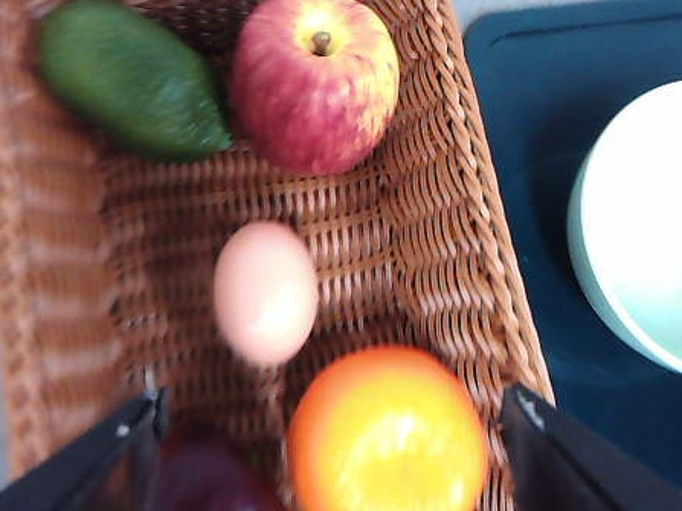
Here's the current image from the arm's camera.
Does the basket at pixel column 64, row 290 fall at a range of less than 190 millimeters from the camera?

No.

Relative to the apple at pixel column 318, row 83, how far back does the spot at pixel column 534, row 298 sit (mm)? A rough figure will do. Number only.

85

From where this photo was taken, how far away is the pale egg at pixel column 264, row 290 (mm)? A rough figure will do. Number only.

278

